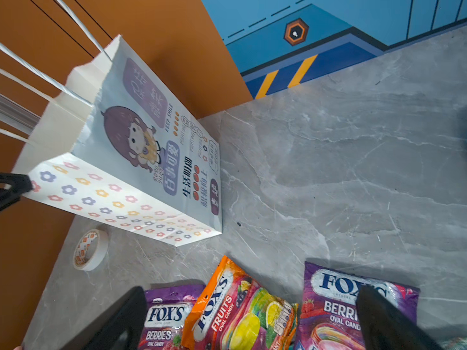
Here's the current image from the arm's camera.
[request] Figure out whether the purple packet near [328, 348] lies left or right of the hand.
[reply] right
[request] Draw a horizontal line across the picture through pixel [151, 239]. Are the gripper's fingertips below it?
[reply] yes
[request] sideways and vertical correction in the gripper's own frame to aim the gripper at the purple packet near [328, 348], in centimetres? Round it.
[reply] right by 9, then down by 19
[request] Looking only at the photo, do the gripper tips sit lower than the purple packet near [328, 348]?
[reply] no
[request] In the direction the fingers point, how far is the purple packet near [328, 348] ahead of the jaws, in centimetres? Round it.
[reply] 7
